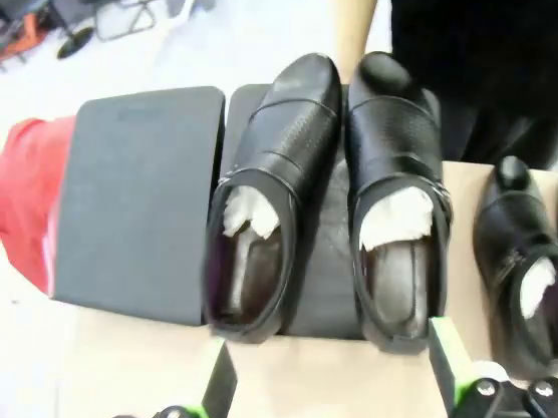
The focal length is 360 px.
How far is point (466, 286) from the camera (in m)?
0.391
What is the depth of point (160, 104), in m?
0.357
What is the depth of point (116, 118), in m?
0.361
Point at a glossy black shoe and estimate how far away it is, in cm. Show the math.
Location: (288, 141)
Opposite edges: (219, 181), (305, 205)
Size in the image = sqrt((305 - 219)^2 + (205 - 181)^2) = 89 px
Physical size: about 6.5 cm
Distance = focal length * physical size / size in the image = 360 * 6.5 / 89 = 26.3 cm
